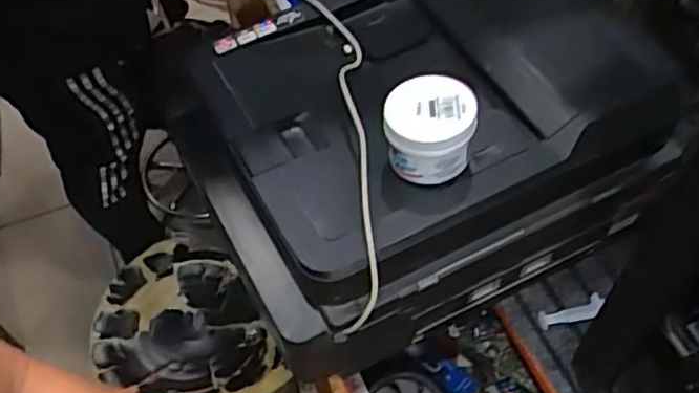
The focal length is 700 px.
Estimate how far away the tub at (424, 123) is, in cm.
61.9
